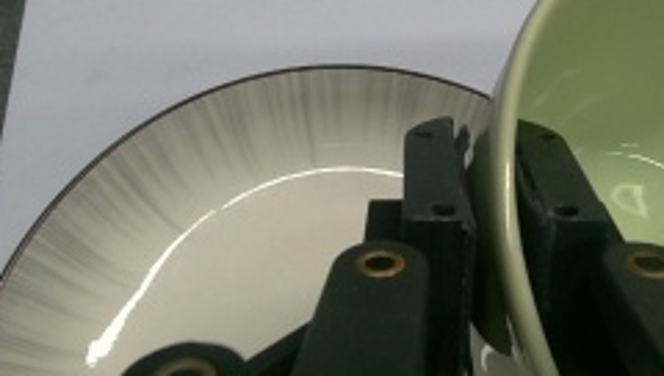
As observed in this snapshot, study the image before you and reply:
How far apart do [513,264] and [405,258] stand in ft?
0.044

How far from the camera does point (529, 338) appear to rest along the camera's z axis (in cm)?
6.8

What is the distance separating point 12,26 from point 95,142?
94.6 cm

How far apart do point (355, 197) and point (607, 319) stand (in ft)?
0.447

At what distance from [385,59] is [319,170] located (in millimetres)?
66

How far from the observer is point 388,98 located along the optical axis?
7.79 inches

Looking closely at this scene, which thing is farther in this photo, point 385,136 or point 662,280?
point 385,136

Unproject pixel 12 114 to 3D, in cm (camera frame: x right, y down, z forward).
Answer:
(-10.4, -2.5, 21.2)

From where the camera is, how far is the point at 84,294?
167 mm

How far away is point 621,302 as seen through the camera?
62mm

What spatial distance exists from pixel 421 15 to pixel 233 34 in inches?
3.19

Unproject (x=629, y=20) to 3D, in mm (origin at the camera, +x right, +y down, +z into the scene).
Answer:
(55, -31, 102)

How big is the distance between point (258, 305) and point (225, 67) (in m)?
0.095

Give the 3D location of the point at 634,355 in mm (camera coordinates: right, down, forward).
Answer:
(31, 17, 58)

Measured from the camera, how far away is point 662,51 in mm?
113

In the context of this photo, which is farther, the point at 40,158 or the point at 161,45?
the point at 161,45

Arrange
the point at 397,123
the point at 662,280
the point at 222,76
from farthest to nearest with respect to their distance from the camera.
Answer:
the point at 222,76 → the point at 397,123 → the point at 662,280

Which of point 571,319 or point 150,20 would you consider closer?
point 571,319

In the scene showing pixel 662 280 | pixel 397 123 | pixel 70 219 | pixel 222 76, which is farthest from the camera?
pixel 222 76

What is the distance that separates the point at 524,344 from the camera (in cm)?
6.8

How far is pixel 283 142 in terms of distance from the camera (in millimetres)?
198

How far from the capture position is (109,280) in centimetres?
17.2

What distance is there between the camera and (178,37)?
9.33 inches
